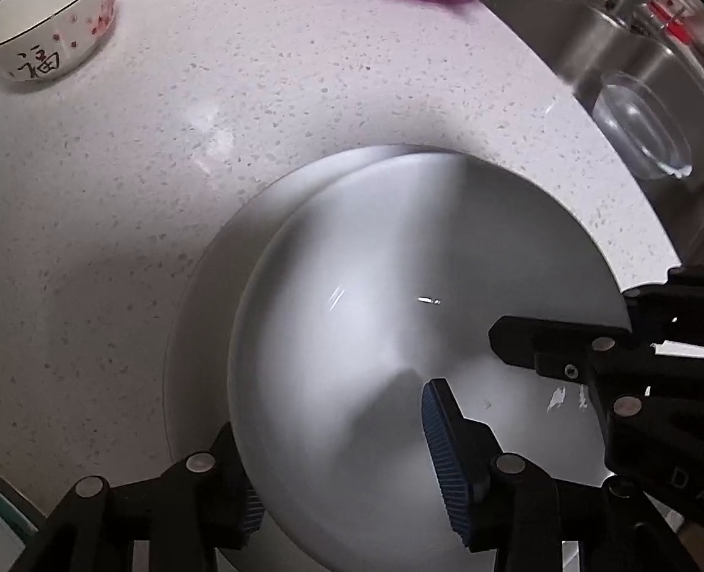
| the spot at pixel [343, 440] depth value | 125 mm |
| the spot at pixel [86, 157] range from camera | 150 mm |
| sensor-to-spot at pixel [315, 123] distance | 176 mm |
